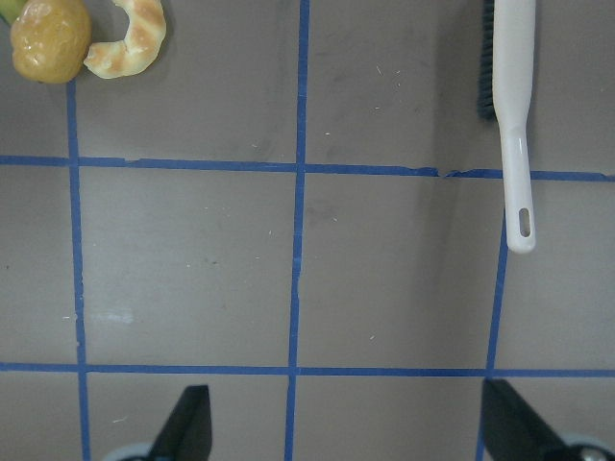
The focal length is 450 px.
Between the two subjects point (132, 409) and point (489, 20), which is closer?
point (489, 20)

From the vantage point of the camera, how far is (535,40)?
47.4cm

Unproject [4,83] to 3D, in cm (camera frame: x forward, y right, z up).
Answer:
(46.3, -31.8, 15.6)

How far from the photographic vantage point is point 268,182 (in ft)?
1.60

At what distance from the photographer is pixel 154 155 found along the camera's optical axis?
0.48 meters

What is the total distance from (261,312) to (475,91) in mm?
339

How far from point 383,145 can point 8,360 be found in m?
0.49

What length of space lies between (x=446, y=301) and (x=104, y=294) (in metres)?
0.39

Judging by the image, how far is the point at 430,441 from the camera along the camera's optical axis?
1.804 feet

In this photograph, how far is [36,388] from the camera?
1.702 feet

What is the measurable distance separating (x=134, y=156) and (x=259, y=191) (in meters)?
0.14

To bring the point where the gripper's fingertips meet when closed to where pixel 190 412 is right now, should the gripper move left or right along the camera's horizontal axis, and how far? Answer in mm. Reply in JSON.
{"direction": "left", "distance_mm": 46}

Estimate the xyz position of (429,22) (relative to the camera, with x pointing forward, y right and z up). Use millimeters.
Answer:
(467, 126, 220)

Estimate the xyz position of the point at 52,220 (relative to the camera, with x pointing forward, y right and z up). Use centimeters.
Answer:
(48.7, -28.0, 1.3)

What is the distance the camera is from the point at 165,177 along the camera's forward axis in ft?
1.59

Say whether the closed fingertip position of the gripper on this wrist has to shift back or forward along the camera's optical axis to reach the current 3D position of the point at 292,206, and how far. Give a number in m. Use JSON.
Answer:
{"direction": "forward", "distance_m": 0.334}

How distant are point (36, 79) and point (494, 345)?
0.57 meters

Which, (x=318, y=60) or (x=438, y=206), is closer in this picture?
(x=318, y=60)

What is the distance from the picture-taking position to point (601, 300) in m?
0.53

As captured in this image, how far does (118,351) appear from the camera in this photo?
51.5cm

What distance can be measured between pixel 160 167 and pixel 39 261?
17.3 centimetres

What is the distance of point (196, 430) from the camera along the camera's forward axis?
129 millimetres

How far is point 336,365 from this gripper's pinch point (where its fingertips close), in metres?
0.38

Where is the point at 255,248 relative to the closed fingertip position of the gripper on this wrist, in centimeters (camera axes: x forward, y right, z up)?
(34.0, -7.2, 4.0)

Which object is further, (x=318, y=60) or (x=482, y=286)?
(x=482, y=286)
